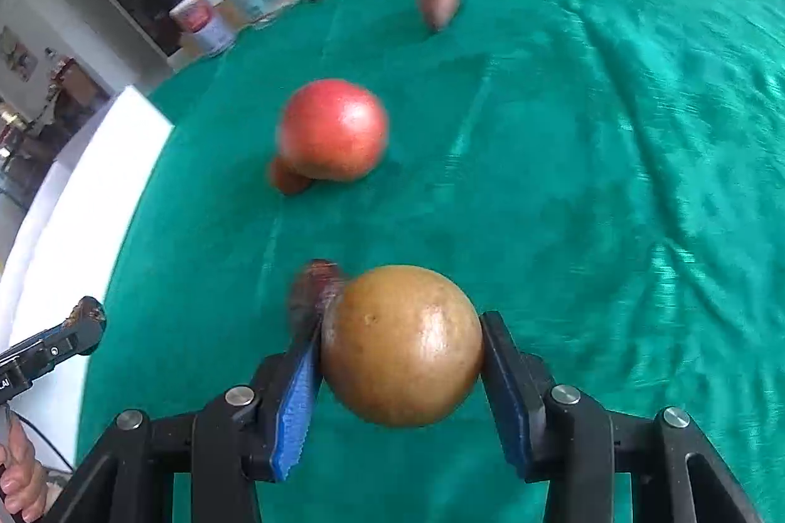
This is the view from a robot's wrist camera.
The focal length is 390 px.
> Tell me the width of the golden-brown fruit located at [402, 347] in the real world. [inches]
It measures about 1.6 in.
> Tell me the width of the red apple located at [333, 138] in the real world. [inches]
It measures about 2.6 in.
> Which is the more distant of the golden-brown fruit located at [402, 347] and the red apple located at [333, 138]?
Probably the red apple.
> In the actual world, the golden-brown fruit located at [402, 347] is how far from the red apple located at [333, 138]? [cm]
Close to 14.5 cm.
